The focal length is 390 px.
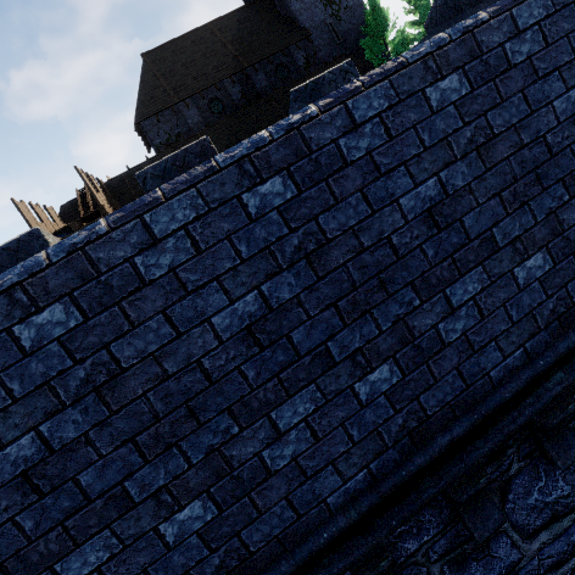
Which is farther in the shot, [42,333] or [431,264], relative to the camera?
[431,264]

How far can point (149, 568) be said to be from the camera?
2611 millimetres

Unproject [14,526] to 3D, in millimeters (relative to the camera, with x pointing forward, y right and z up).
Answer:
(2401, -1567, -1355)

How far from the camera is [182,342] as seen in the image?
2469mm

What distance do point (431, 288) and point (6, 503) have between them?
2940 millimetres

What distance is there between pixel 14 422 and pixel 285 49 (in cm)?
3340

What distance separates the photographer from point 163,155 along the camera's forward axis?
88.2 feet

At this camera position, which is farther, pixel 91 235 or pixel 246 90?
pixel 246 90

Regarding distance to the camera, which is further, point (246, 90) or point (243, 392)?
point (246, 90)

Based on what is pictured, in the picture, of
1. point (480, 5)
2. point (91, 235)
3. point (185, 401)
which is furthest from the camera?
point (480, 5)

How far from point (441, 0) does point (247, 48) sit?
26050mm

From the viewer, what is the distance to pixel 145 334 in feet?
7.92

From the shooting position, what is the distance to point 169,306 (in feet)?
7.95

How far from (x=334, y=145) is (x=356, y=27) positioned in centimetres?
3494

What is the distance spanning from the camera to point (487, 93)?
271 cm

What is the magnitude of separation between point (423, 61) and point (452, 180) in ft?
2.82

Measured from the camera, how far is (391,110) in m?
2.57

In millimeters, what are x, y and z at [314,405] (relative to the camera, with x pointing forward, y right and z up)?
(2718, 187, -777)

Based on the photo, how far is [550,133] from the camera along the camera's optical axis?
2.87 meters

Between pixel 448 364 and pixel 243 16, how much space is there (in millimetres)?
36321

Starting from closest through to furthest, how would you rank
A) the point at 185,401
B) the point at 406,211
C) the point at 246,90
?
1. the point at 185,401
2. the point at 406,211
3. the point at 246,90

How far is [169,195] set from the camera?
2.33m

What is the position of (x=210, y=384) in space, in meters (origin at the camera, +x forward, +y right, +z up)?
(2.54, -0.49, -0.60)
